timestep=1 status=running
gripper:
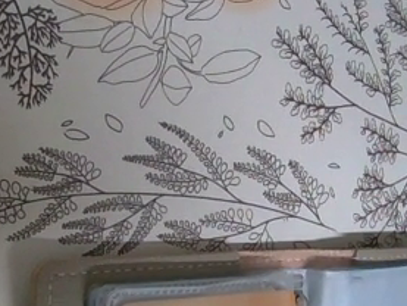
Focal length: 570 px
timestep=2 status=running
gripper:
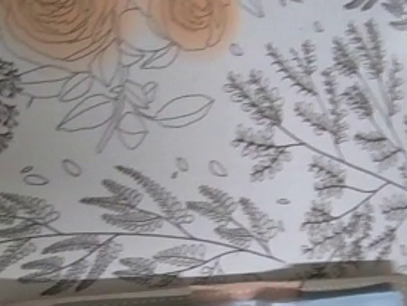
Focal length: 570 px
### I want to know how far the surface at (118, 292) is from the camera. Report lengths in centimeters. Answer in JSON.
{"estimate_cm": 15.3}

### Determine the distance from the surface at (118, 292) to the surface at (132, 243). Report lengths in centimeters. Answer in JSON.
{"estimate_cm": 1.4}

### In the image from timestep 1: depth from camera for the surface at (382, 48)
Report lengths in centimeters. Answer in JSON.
{"estimate_cm": 19.7}

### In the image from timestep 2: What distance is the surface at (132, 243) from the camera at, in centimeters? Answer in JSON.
{"estimate_cm": 15.6}

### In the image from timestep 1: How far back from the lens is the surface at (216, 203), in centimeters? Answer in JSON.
{"estimate_cm": 15.7}

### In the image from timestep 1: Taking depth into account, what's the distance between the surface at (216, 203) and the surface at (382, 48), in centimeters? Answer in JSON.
{"estimate_cm": 8.2}

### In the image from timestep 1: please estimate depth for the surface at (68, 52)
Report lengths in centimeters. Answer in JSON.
{"estimate_cm": 13.4}

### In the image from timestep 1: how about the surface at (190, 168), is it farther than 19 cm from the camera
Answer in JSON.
{"estimate": false}

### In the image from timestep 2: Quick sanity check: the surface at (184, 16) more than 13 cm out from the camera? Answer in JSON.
{"estimate": true}

